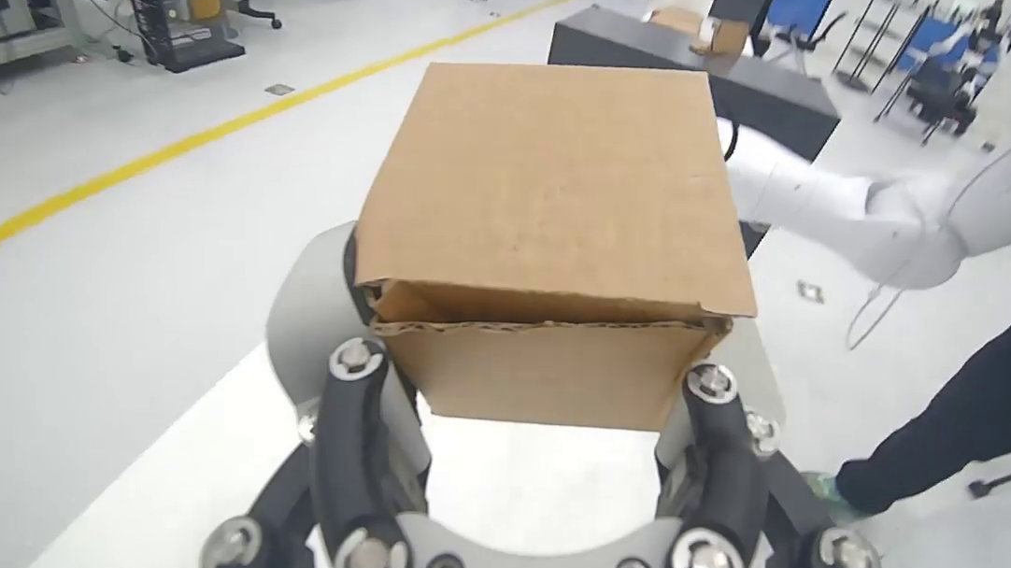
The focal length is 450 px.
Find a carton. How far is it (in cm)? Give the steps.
Location: (555, 218)
Edge pixels: (355, 237), (745, 255)
Size in pixels = sqrt((745 - 355)^2 + (255 - 237)^2) = 390 px
Real size ≈ 7.8 cm
Distance from the camera = focal length * real size / size in pixels = 450 * 7.8 / 390 = 9.0 cm
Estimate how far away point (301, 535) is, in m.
0.081
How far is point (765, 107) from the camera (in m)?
1.076
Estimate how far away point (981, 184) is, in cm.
39.0
